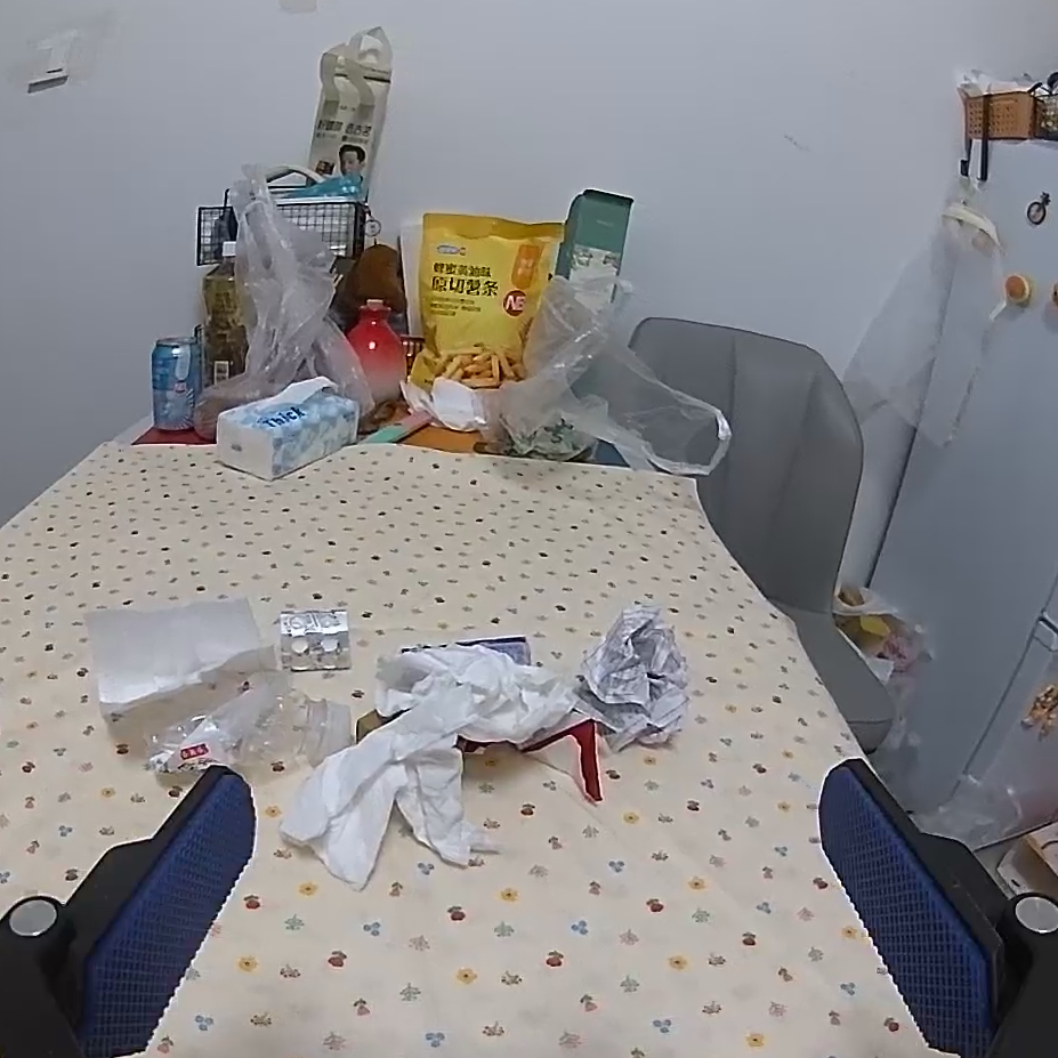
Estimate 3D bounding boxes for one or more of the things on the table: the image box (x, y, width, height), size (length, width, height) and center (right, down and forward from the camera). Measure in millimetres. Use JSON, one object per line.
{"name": "crumpled white tissue", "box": [282, 646, 294, 241], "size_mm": [117, 89, 69], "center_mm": [-45, 104, 305]}

